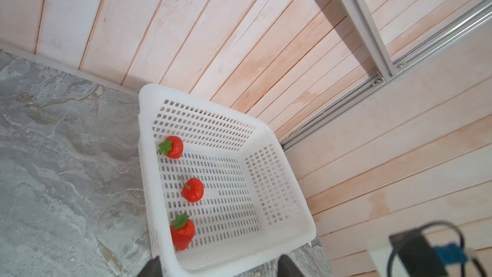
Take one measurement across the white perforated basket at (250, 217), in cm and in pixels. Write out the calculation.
True size ≈ 25.8 cm
Opposite edges: (170, 89), (246, 270)
Apparent size = √((246 - 170)² + (270 - 89)²) = 196 px
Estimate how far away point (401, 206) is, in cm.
57.1
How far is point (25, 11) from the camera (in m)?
0.30
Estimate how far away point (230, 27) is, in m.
0.41
